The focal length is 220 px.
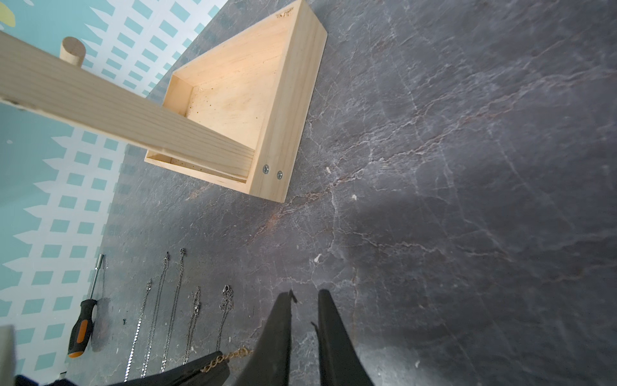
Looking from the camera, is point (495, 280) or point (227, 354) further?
point (227, 354)

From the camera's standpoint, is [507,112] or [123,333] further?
[123,333]

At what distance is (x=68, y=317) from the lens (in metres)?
0.56

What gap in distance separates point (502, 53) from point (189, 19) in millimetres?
572

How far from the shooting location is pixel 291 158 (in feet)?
0.61

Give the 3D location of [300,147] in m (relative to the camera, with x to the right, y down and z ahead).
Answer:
(-0.003, -0.032, 0.189)

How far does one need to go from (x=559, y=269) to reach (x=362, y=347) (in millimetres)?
93

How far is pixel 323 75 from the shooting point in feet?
0.63

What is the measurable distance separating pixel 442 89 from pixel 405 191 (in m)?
0.06

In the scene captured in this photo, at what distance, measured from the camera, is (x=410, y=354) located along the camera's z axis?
0.11 m

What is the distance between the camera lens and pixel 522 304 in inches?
3.46

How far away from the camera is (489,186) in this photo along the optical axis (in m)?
0.10

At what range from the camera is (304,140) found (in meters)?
0.19

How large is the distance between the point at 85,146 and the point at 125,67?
246 mm

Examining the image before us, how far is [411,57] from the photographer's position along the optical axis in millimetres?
143

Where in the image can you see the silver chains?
(175,300)

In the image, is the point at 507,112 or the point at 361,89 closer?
the point at 507,112

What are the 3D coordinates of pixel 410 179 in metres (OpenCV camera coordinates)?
(0.062, -0.004, 0.126)
